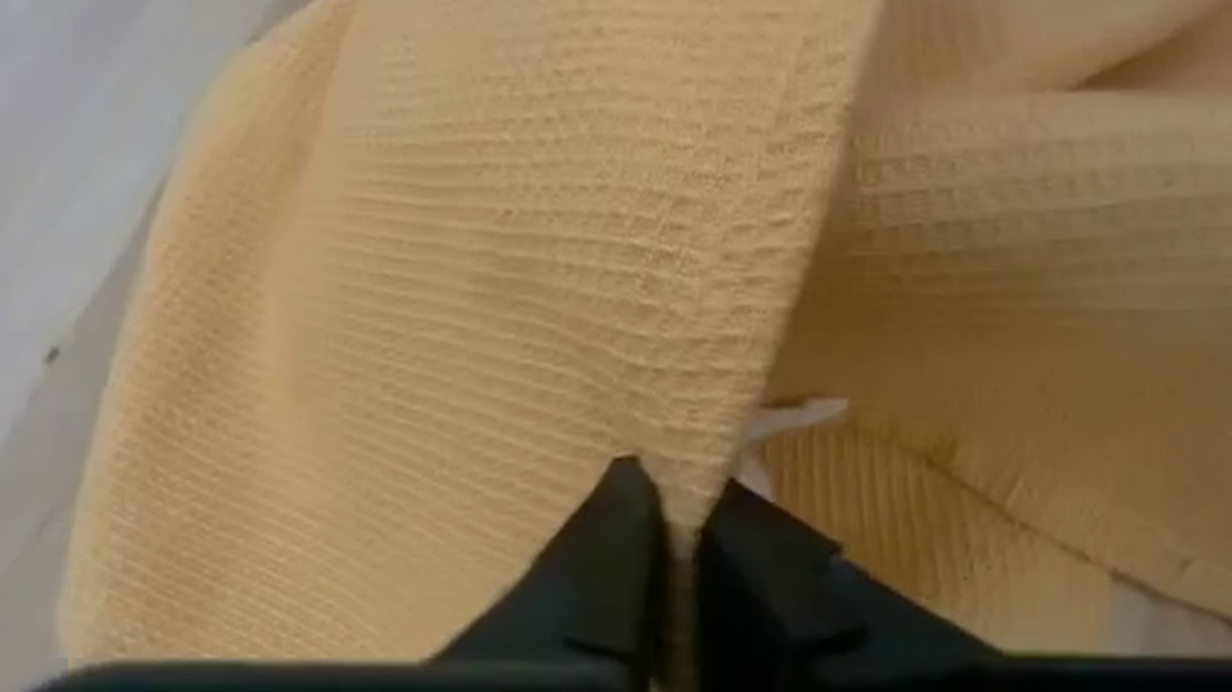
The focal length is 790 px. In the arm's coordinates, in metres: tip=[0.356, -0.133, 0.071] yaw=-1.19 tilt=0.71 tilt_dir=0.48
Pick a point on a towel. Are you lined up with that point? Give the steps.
Towel: pixel (717, 459)
Where the gripper would land if it went straight down: (655, 568)
Error right in the image: about 0.007 m
Error up in the image: about 0.001 m
Image right, in the arm's axes = (cos(yaw), sin(yaw)) = (cos(-1.19), sin(-1.19)) = (0.372, -0.928)
Image up, in the arm's axes = (-sin(yaw), cos(yaw)) = (0.928, 0.372)
Move = error right * image right + error up * image up = 0.007 * (0.372, -0.928) + 0.001 * (0.928, 0.372) = (0.004, -0.006) m
New position = tip + move = (0.356, -0.133) + (0.004, -0.006) = (0.360, -0.139) m
Distance to move = sqrt(0.004^2 + (-0.006)^2) = 0.007 m
Lined up (within 0.02 m)? 0.007 < 0.02, so yes
